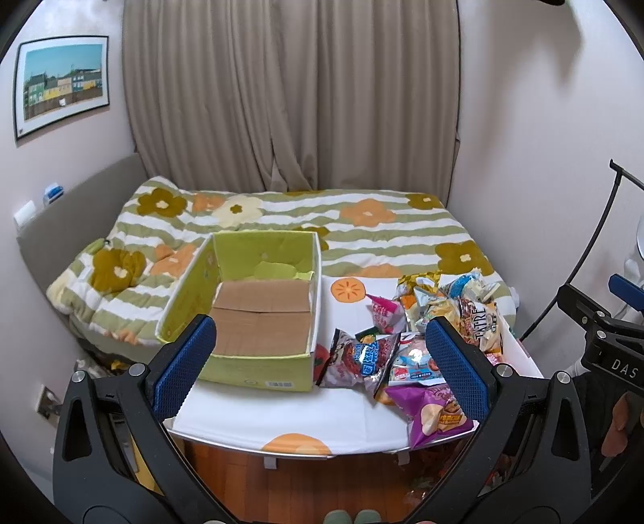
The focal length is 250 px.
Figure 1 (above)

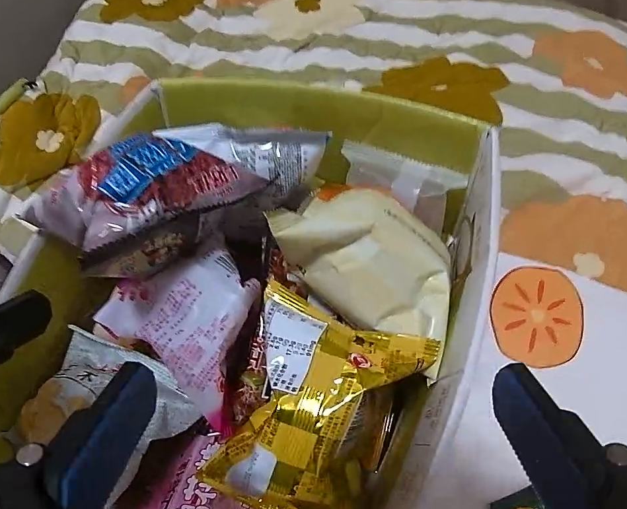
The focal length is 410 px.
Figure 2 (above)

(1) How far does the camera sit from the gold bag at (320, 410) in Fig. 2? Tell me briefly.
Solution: The depth is 15.2 cm.
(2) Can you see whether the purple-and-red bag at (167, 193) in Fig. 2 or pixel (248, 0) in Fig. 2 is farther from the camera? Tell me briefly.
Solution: Pixel (248, 0) in Fig. 2 is further.
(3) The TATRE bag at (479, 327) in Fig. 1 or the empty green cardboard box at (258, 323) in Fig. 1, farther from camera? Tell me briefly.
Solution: The empty green cardboard box is farther.
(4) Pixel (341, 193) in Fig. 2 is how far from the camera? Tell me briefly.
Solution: It's about 20.1 cm away.
